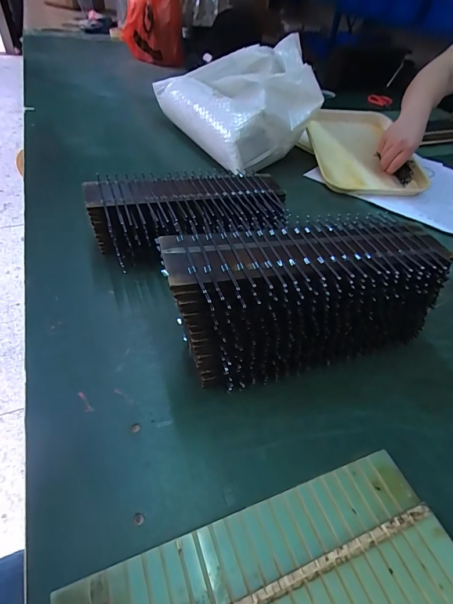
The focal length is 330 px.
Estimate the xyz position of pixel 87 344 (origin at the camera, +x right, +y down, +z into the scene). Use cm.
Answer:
(-14.6, 4.5, 35.1)

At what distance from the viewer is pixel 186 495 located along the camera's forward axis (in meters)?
0.261

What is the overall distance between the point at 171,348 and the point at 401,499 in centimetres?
24.4

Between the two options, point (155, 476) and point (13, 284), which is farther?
point (13, 284)

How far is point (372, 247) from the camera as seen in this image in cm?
31.1

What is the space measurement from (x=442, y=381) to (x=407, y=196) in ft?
1.431

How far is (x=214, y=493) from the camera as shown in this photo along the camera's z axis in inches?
10.31

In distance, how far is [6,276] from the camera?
4.604 ft

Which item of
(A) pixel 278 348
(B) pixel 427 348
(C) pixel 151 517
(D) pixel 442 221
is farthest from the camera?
(D) pixel 442 221

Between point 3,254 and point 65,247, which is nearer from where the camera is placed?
point 65,247

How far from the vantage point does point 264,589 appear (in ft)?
0.716

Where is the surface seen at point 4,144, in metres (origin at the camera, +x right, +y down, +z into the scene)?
(-1.319, -0.933, 1.988)

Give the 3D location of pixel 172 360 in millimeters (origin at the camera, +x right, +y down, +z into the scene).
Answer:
(-56, 61, 347)

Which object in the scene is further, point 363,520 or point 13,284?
point 13,284

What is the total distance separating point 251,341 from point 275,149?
0.518m

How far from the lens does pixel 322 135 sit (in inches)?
31.90

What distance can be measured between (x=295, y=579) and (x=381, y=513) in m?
0.087

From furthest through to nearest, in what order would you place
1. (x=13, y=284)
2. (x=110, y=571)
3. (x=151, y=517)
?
(x=13, y=284) > (x=151, y=517) > (x=110, y=571)

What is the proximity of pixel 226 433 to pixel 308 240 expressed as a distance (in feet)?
0.620

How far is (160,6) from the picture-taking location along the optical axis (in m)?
1.098

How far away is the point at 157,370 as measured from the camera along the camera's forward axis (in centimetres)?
33.8

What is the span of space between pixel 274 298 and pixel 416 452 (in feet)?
0.647

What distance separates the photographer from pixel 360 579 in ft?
0.747
